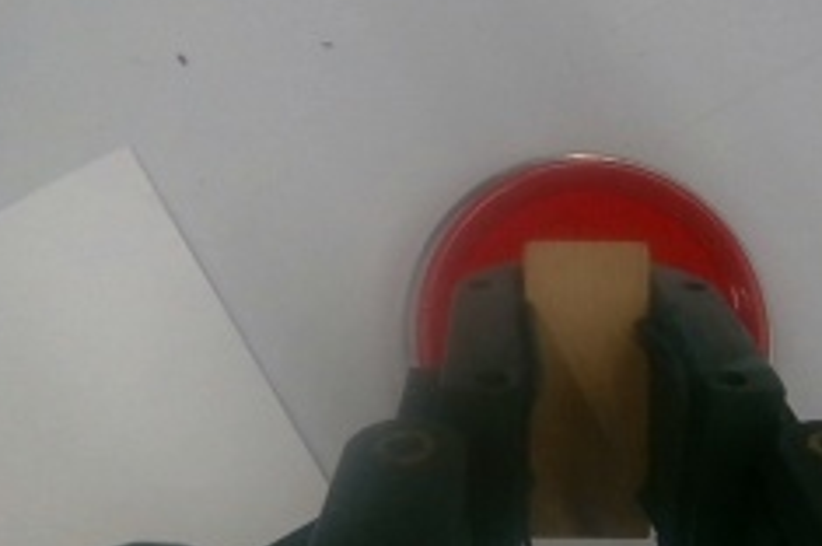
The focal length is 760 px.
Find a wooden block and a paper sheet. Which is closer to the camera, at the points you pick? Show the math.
Wooden block: pixel (585, 278), depth: about 9.3 cm
Paper sheet: pixel (29, 418), depth: about 15.4 cm
Compare the depths: 9.3 < 15.4
Answer: wooden block
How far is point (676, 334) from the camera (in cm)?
8.5
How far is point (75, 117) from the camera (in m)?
0.167
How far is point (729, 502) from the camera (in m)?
0.077
